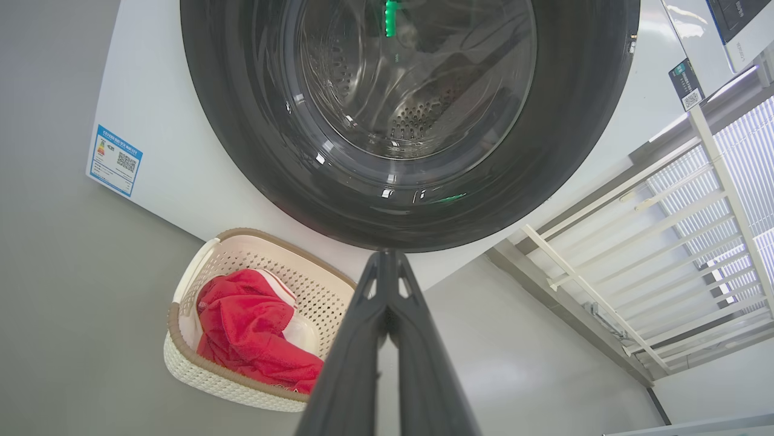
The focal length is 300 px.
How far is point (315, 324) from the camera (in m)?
0.58
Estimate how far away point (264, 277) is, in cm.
49.9
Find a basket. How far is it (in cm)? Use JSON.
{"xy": [243, 249], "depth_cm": 48.3}
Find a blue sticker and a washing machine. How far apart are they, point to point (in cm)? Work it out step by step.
Blue sticker: at (117, 158), depth ≈ 44.0 cm
Washing machine: at (361, 126), depth ≈ 42.9 cm
Offset across the image ≈ 38.4 cm
Depth offset = 44.0 - 42.9 = 1.1 cm
Distance = √(offset across the image² + depth offset²) = √(38.4² + 1.1²) = 38.4 cm
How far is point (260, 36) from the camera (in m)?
0.32
